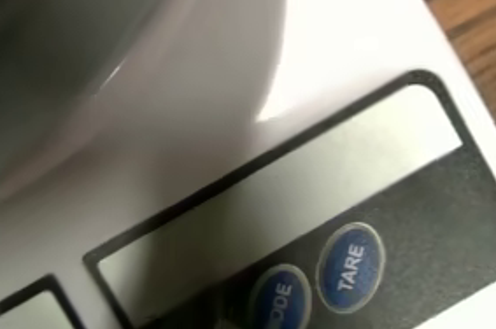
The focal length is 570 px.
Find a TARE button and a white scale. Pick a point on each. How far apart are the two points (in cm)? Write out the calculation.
TARE button: pixel (349, 266), depth ~ 9.8 cm
White scale: pixel (304, 130), depth ~ 9.8 cm
Gap across the image ~ 2.5 cm
Depth gap = 9.8 - 9.8 = 0.0 cm
Total distance = sqrt(gap across the image**2 + depth gap**2) = sqrt(2.5**2 + 0.0**2) = 2.5 cm
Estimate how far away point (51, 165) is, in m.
0.10
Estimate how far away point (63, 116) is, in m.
0.10
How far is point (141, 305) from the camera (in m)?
0.10
